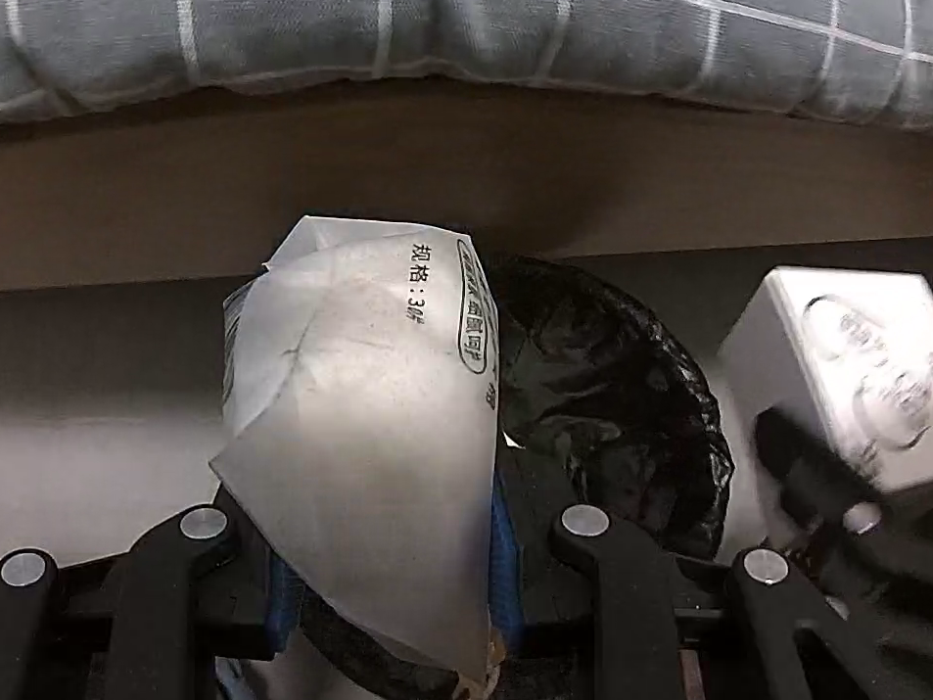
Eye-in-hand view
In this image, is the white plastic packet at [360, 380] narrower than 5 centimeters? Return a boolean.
true
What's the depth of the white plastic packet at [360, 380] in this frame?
approx. 7.9 centimeters
